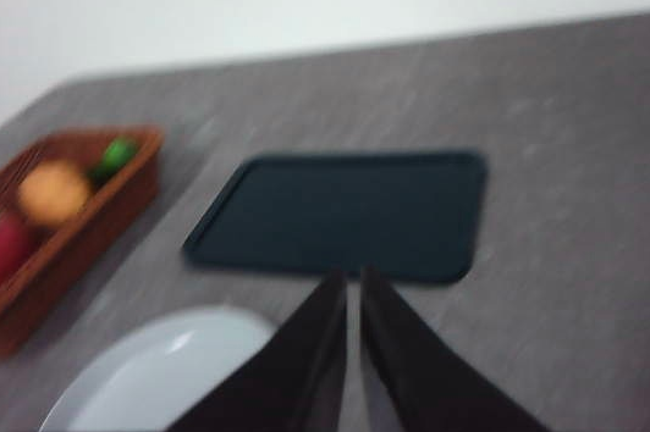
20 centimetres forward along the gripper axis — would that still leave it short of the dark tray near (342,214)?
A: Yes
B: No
A
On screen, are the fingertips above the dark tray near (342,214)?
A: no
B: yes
A
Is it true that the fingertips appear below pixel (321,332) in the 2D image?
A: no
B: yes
A
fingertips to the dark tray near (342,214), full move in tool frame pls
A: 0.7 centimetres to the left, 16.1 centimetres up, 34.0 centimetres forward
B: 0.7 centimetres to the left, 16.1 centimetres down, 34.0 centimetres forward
B
